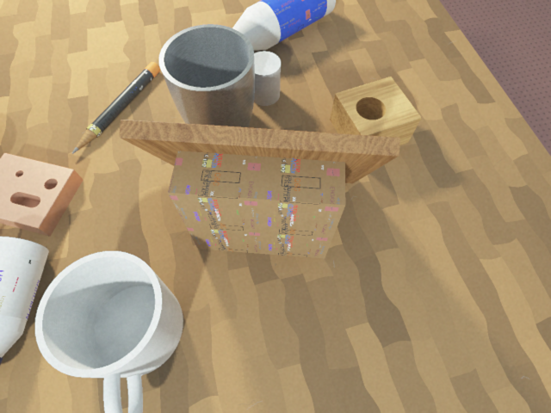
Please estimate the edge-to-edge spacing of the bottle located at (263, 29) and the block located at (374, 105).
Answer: 12.0 centimetres
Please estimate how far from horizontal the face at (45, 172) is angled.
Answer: 0°
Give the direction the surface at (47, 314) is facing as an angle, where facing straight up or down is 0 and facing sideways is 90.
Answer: 88°
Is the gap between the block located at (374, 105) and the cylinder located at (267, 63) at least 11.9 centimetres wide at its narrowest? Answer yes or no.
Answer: no
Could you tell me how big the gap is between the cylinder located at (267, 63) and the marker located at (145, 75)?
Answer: 11.3 centimetres
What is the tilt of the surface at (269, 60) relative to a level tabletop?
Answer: 0°
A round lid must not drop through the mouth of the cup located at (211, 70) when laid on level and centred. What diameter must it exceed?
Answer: 7.8 centimetres
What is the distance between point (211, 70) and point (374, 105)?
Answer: 17.9 centimetres
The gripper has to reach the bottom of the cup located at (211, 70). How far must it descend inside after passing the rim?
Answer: 8.4 centimetres
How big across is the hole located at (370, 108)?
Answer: 3.0 centimetres
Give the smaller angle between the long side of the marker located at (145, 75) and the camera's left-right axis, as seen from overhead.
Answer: 62°
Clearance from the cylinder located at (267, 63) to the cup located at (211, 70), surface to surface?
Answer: 0.6 centimetres
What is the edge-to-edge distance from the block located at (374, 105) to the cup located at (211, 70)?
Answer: 8.3 centimetres
